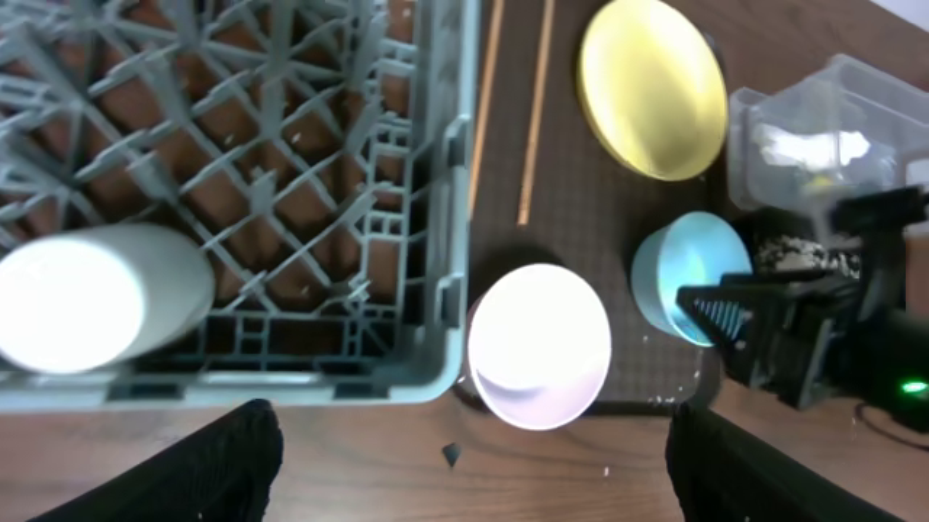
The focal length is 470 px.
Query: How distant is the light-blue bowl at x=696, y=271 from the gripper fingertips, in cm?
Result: 38.3 cm.
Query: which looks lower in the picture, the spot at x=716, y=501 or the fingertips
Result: The spot at x=716, y=501.
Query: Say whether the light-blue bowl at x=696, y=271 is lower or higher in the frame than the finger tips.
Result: Higher.
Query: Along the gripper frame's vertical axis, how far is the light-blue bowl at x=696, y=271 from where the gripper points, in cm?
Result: Down 12.0 cm.
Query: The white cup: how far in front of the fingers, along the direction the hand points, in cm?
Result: 9.5 cm.
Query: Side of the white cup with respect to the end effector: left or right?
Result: Left.
